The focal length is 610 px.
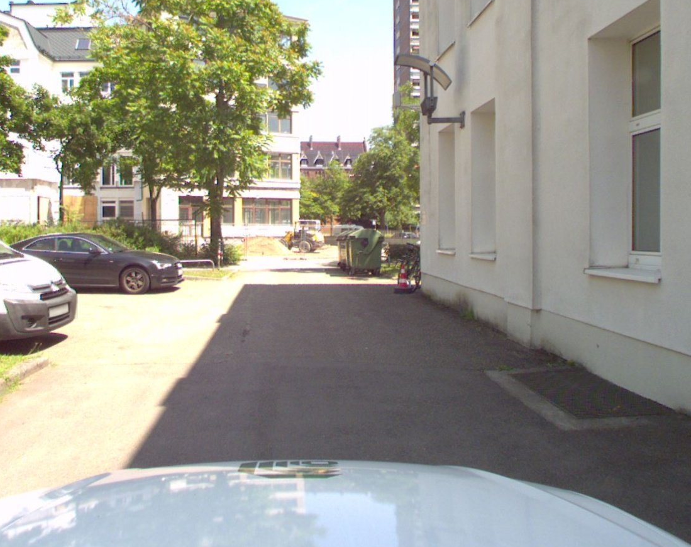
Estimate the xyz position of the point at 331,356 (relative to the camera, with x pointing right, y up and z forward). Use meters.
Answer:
(-0.19, -0.92, 7.05)

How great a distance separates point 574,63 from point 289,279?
11.8 metres

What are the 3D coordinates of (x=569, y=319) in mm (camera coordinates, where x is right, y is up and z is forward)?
(2328, -454, 6788)

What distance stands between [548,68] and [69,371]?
623 centimetres

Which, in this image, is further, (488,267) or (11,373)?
(488,267)

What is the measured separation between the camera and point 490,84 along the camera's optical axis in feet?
29.2

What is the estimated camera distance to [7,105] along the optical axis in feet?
71.8

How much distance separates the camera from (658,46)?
506cm

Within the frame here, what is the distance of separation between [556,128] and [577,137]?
1.75 ft

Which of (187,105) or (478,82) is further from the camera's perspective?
(187,105)

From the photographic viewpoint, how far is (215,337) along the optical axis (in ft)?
27.4

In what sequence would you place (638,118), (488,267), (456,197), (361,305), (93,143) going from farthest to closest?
(93,143) > (361,305) > (456,197) > (488,267) > (638,118)

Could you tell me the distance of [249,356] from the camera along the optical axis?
7135mm

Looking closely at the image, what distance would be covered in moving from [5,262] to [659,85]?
7.34 m

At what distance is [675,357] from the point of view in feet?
16.7

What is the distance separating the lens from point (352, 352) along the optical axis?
742 centimetres

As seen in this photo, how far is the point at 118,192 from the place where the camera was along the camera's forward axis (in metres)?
54.0

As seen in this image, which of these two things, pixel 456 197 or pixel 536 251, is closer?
pixel 536 251

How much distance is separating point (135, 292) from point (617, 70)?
1044cm

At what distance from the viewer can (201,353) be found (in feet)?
24.0

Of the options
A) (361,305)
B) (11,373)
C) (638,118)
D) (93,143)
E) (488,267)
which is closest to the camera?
(11,373)

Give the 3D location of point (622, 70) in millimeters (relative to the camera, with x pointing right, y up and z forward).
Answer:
(2741, 2019, 6296)

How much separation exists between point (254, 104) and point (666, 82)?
18525mm
